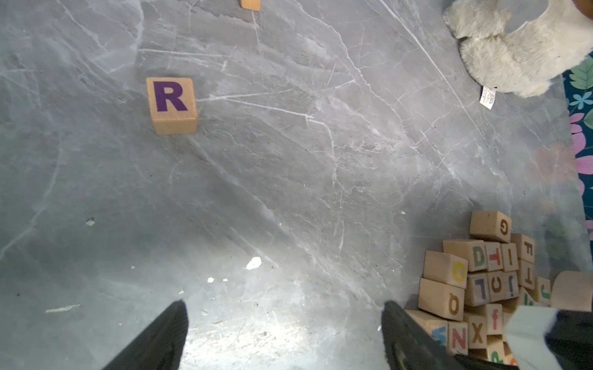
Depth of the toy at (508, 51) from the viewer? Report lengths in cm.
31 cm.
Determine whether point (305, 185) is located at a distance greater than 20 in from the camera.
No.
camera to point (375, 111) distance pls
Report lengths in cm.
27 cm.
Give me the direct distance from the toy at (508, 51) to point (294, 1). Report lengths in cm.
28 cm.
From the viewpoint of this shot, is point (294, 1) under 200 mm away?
No.
